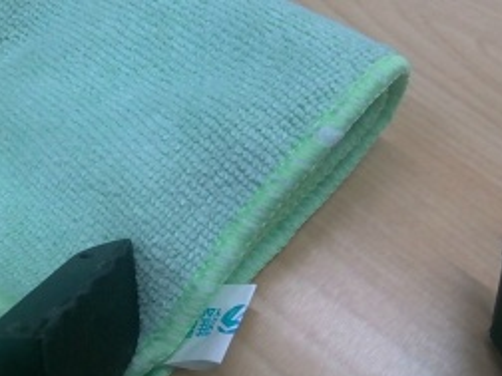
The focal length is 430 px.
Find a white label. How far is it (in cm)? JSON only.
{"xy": [216, 329], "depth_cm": 8.8}
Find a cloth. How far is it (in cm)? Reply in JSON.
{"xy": [114, 128], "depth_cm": 9.9}
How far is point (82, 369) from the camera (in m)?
0.067
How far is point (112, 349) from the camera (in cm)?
7.6
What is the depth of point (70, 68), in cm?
10.8
